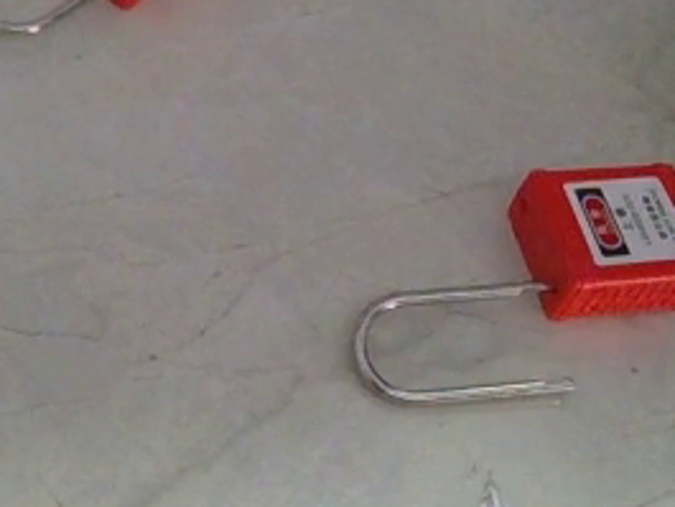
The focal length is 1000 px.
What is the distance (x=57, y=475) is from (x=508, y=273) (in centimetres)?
13.7

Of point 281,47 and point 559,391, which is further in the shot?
point 281,47

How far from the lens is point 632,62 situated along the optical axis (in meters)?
0.356

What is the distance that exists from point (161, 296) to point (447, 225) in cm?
8.7

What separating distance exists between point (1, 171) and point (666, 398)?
0.190 m

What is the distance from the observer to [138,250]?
26.5 centimetres

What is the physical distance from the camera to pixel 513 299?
0.939ft

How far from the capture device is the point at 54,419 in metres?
0.233

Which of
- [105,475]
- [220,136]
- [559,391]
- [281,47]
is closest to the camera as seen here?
[105,475]

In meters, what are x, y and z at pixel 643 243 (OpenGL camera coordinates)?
(0.082, 0.003, -0.281)

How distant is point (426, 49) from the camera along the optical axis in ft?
1.099

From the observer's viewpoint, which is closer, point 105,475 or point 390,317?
point 105,475

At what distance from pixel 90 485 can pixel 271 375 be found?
53mm

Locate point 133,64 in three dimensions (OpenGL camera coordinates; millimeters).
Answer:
(-63, 58, -301)

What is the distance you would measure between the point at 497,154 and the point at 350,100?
0.048m

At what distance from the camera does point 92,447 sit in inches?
9.15

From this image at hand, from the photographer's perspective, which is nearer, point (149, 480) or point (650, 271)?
point (149, 480)

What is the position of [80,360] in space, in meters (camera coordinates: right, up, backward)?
(-0.064, -0.026, -0.243)

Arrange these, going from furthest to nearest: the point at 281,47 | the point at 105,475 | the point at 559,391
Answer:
the point at 281,47 > the point at 559,391 > the point at 105,475

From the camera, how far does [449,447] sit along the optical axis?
0.256m

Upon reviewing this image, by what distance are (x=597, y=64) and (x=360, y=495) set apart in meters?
0.182

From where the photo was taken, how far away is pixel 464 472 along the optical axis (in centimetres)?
25.3

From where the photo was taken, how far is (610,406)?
0.900 ft
